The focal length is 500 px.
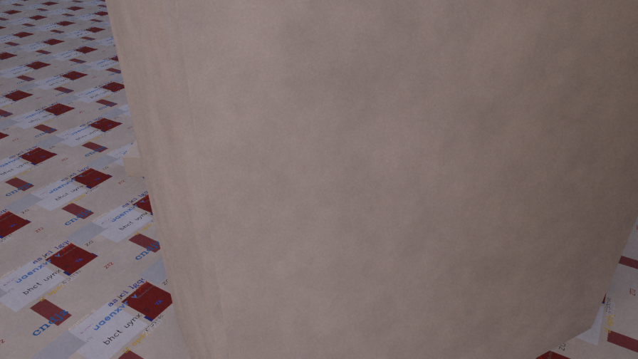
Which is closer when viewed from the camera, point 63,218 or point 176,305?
point 176,305

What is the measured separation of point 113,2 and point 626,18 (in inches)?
15.74

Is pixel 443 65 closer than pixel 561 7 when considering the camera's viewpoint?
Yes

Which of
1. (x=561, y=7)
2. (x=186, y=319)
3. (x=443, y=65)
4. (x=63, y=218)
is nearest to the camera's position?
(x=443, y=65)

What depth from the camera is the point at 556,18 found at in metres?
0.349

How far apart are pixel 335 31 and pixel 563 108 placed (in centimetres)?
22.9

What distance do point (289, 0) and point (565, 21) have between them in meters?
0.215

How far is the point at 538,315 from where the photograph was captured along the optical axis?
56.6cm

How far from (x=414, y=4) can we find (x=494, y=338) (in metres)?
0.394

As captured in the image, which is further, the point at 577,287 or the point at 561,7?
the point at 577,287

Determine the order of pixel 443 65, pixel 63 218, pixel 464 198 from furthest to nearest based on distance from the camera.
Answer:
pixel 63 218 > pixel 464 198 > pixel 443 65

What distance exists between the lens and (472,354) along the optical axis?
534 mm

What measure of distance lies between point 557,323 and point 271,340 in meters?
0.397

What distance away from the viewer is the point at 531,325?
569 millimetres

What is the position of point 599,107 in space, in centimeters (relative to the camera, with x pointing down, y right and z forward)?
(-6.1, 23.8, 42.6)

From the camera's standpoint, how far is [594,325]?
0.662 metres

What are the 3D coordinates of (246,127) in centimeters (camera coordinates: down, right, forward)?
(-2.9, -4.0, 27.5)

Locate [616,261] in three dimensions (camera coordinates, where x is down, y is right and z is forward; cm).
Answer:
(9.7, 35.3, 59.5)

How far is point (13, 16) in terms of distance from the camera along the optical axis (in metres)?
2.024

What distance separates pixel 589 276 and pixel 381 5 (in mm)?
458

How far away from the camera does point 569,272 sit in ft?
1.804

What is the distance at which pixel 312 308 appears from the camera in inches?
14.75

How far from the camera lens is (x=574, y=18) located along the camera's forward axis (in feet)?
1.173
